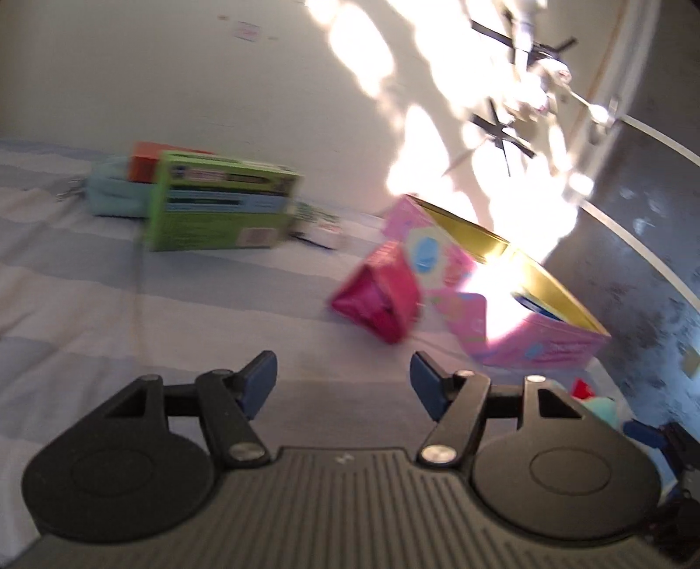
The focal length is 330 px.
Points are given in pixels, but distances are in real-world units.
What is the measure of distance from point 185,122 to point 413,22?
382mm

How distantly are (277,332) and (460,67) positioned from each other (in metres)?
0.53

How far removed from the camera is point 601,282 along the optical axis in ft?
1.96

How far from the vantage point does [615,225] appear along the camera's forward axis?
0.57m

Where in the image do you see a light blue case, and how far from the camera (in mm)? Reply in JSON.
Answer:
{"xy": [113, 192], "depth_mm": 232}

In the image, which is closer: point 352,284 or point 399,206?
point 352,284

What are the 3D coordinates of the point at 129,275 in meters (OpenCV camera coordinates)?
(-0.155, -0.005, 0.201)

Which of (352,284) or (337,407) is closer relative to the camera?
(337,407)

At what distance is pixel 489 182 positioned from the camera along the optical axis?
63.5 centimetres

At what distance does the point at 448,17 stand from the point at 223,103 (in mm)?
391

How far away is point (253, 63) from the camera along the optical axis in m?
0.37

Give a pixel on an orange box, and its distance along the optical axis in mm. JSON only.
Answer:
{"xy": [146, 164], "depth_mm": 234}

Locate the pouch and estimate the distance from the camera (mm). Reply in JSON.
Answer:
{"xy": [376, 301], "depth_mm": 263}

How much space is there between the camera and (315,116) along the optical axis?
0.45m

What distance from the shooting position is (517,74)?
0.48m

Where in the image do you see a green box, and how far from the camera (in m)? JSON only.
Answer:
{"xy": [218, 205], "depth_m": 0.249}

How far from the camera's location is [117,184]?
0.753 feet

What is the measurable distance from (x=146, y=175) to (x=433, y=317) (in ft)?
1.05

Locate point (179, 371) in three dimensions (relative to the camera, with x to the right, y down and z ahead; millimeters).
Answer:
(-91, 50, 162)

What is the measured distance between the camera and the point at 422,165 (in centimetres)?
56.0

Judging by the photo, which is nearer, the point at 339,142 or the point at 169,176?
the point at 169,176
